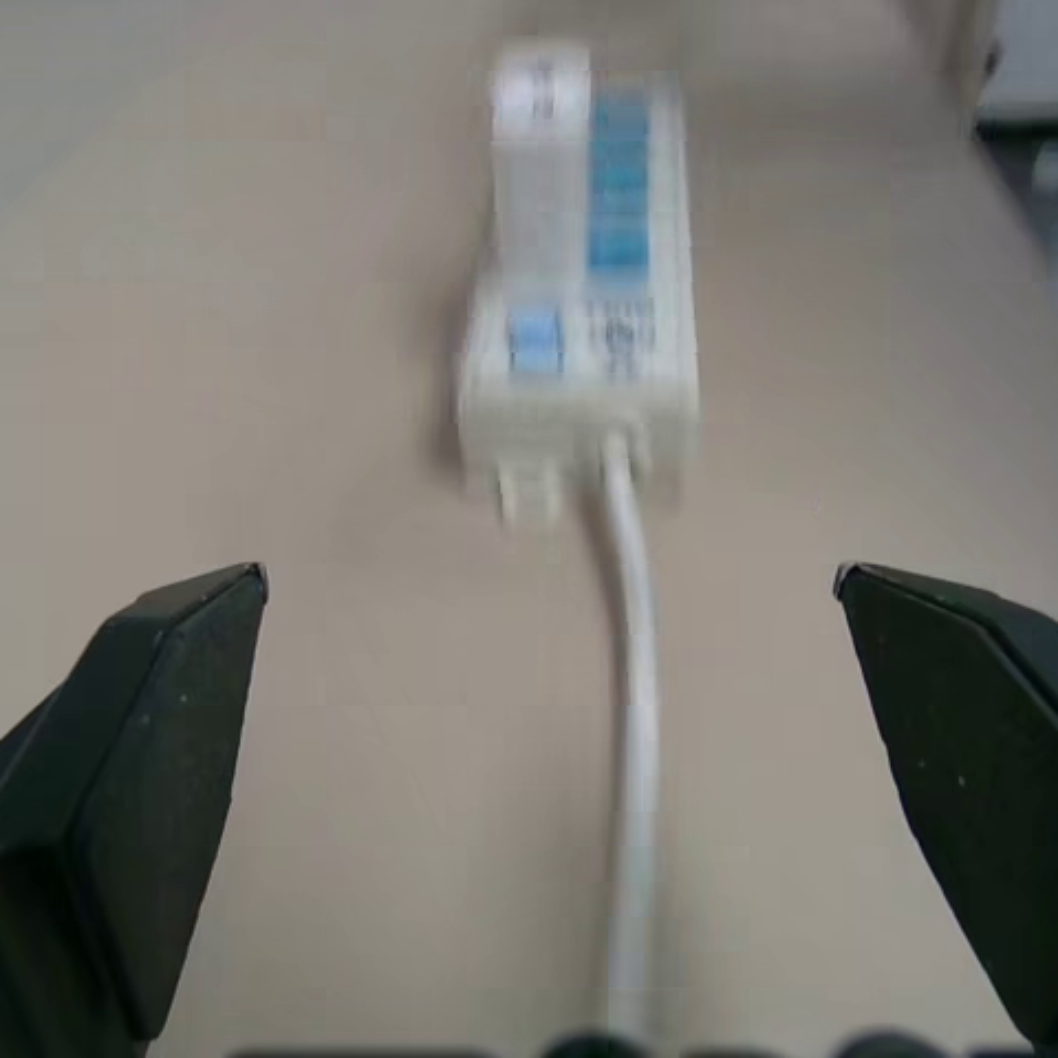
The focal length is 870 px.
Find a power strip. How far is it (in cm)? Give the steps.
Position in the image: (583, 331)
Endpoints: (479, 286), (690, 275)
Size in the image = √((690 − 479)² + (286 − 275)²) = 211 px
True size ≈ 5.3 cm
Depth = focal length × true size / size in the image = 870 × 5.3 / 211 = 21.9 cm
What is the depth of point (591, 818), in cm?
15.7
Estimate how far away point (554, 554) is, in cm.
19.8
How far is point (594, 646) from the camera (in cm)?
18.1
